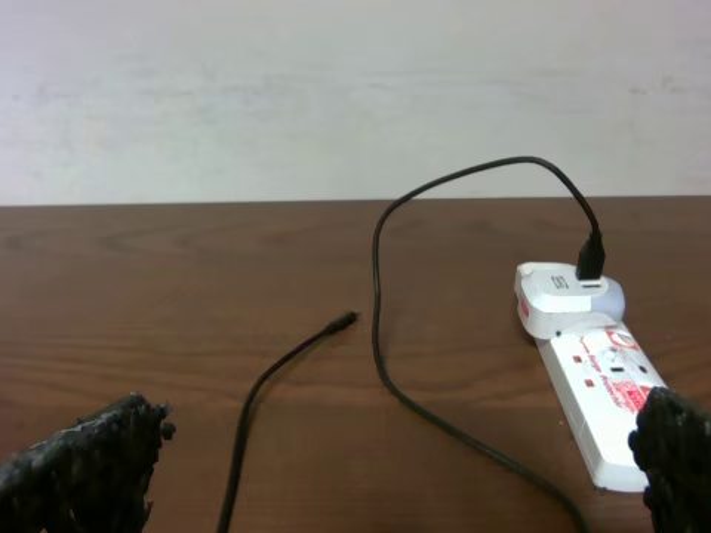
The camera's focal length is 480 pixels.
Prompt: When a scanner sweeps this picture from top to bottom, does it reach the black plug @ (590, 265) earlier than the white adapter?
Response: yes

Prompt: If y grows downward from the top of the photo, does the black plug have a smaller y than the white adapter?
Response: yes

